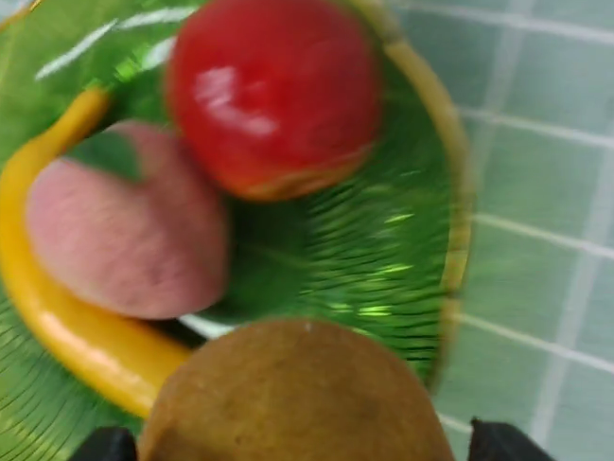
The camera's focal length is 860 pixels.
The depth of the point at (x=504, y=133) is 344 millimetres.
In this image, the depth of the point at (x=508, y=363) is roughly 328 millimetres.
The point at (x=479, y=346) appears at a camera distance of 333 millimetres.
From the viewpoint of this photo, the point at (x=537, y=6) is 349 millimetres away.
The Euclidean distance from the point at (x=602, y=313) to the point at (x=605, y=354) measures 15 millimetres.
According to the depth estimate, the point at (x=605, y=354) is 316 millimetres from the camera.
